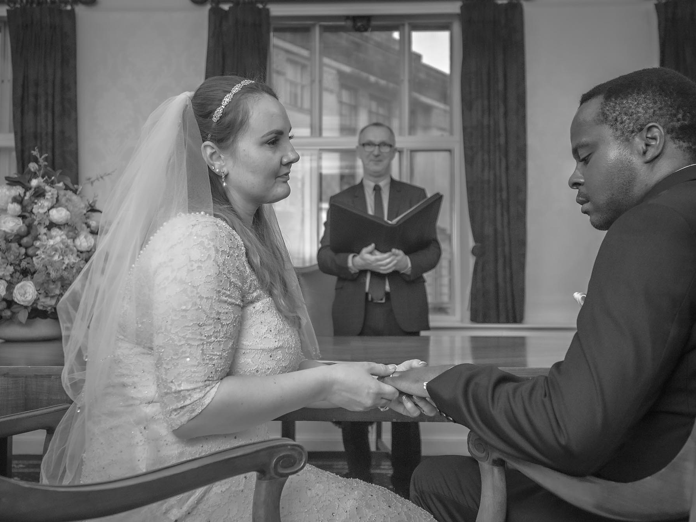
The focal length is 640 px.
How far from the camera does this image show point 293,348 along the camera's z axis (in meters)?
1.59

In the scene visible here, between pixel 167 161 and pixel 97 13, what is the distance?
4958 mm

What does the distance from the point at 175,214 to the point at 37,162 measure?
183 inches

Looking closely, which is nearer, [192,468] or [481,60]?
[192,468]

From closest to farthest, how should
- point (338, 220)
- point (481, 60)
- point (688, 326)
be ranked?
point (688, 326)
point (338, 220)
point (481, 60)

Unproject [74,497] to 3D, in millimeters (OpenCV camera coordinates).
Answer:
(-455, 394, 1069)

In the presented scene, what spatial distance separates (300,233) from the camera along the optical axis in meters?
5.94

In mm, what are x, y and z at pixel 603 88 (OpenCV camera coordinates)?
(555, -375, 1403)

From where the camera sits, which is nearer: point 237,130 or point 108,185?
point 237,130

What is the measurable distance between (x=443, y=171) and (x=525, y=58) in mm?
1195

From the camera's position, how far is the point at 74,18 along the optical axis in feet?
18.5

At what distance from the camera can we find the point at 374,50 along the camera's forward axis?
6041 mm

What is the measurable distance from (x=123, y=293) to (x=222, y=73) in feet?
14.4

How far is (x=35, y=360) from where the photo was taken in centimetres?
209

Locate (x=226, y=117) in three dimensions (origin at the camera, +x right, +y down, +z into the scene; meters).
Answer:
(-0.32, -0.38, 1.69)

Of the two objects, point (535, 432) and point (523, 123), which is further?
point (523, 123)

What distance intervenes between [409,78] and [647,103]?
489cm

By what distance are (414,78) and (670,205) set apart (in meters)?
5.14

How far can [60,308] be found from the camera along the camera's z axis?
6.00 ft

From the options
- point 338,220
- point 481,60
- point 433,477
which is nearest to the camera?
point 433,477

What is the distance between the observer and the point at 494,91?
5544 mm

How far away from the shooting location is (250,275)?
1.51 meters

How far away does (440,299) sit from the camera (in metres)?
5.98
